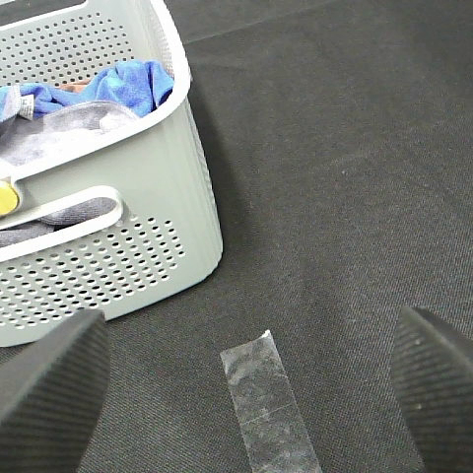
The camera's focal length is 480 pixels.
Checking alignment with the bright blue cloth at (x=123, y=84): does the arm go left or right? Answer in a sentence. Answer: Aligning the TCP with the bright blue cloth at (x=123, y=84) requires a shift to the left.
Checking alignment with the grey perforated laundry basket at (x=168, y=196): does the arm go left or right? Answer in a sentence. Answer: Aligning the TCP with the grey perforated laundry basket at (x=168, y=196) requires a shift to the left.
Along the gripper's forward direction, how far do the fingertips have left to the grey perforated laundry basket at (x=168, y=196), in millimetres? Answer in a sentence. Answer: Only counting the approach direction, the grey perforated laundry basket at (x=168, y=196) is forward of the fingertip plane by 233 millimetres.
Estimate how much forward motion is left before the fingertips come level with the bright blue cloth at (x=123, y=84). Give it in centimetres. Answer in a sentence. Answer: In the gripper's forward direction, the gap from the tips to the bright blue cloth at (x=123, y=84) measures 42.4 centimetres.
